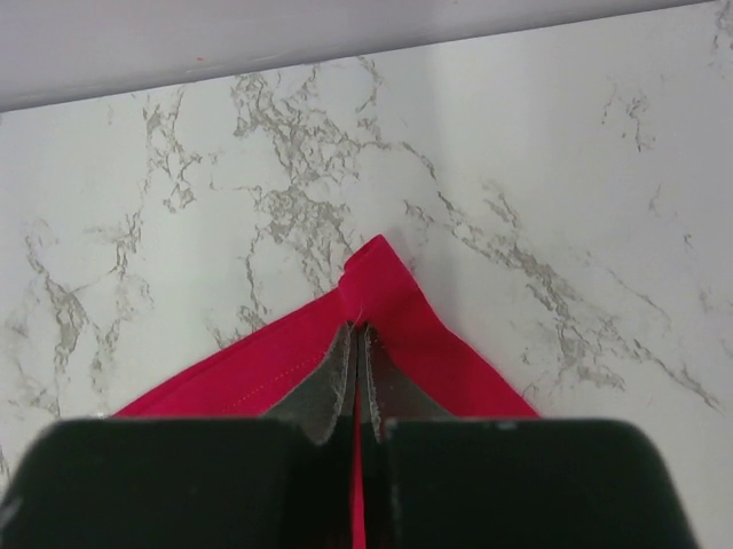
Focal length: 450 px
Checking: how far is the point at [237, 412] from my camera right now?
approximately 15.6 centimeters
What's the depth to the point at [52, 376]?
approximately 16.8 centimeters
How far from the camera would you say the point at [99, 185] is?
approximately 17.0 centimeters
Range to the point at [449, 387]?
approximately 14.7 centimeters
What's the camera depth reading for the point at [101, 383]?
approximately 16.5 centimeters
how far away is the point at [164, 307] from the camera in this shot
approximately 16.4 centimeters
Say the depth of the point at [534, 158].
approximately 15.2 centimeters
